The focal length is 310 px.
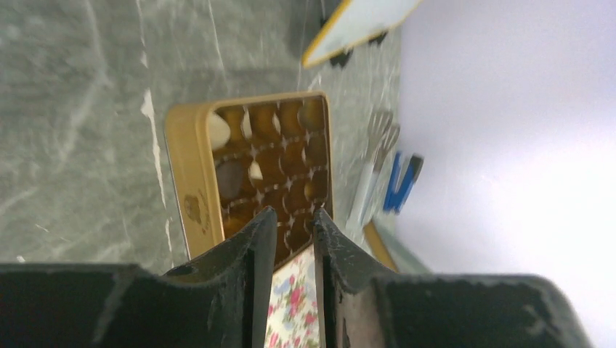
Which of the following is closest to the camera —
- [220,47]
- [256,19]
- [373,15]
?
[220,47]

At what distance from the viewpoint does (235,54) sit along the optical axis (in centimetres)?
32.4

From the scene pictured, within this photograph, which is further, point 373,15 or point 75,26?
point 373,15

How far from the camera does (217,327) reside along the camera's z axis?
0.191ft

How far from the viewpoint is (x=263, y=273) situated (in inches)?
4.30

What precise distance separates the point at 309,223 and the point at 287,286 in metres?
0.121

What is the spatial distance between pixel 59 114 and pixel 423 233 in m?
0.786

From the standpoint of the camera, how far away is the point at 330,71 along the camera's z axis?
1.568 feet

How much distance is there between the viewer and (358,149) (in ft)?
1.911

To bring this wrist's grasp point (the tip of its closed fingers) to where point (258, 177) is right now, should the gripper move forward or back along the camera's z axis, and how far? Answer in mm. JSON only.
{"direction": "forward", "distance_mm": 161}

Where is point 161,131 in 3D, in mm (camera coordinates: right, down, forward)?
(-125, -38, 267)

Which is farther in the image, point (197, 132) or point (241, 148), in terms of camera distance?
point (241, 148)

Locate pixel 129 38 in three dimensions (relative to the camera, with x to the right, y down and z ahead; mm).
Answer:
(-136, -105, 238)

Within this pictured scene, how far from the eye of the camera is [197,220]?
27.7 cm

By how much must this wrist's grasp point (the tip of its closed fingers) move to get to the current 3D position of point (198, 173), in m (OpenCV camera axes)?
(-0.083, -0.019, 0.108)

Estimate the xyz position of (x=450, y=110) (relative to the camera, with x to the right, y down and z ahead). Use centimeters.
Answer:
(33.1, -15.1, 71.9)

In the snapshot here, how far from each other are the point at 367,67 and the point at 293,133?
30.8 cm

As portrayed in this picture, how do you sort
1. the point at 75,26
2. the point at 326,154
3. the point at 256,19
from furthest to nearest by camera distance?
the point at 326,154
the point at 256,19
the point at 75,26

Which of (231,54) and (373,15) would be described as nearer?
(231,54)

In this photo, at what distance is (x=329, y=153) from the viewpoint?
38.8 cm

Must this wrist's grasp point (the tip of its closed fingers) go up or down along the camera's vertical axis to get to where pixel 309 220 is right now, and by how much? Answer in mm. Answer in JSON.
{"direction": "down", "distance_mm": 36}

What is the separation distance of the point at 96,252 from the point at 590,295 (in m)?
0.850

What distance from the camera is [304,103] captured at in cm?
34.2

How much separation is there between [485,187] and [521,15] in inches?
14.02

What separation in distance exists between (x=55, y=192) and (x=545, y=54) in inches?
30.91

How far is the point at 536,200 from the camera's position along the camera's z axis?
652 mm

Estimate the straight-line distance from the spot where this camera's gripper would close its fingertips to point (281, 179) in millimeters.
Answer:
180
